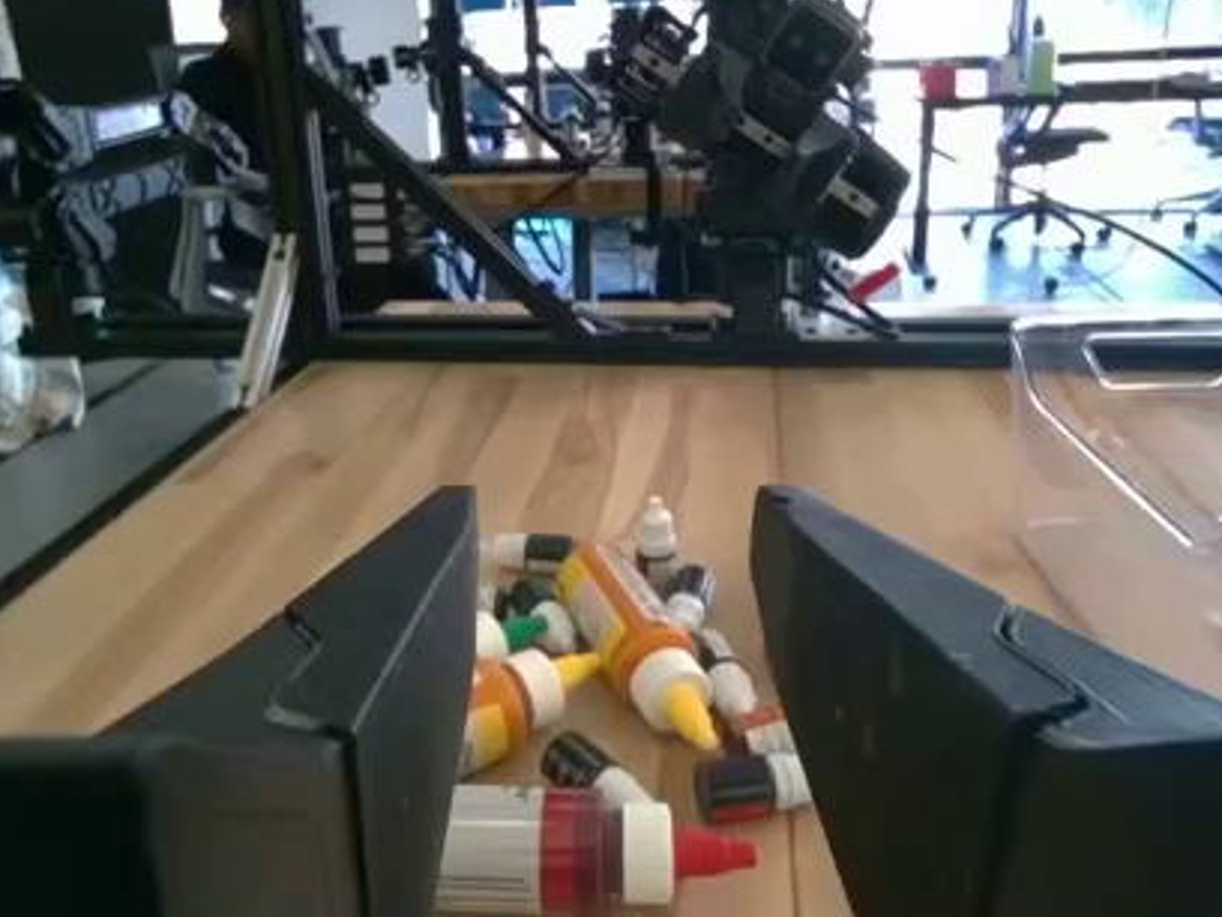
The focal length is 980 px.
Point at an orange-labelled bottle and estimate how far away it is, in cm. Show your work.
Pixel: (645, 645)
Edge pixels: (609, 678), (675, 626)
Size in the image = sqrt((675 - 609)**2 + (678 - 626)**2) = 84 px
Physical size ~ 3.2 cm
Distance = focal length * physical size / size in the image = 980 * 3.2 / 84 = 37.3 cm
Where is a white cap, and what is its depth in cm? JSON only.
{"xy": [645, 816], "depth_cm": 28.6}
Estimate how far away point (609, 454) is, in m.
0.602
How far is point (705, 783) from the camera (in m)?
0.318
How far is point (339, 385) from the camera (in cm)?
76.3
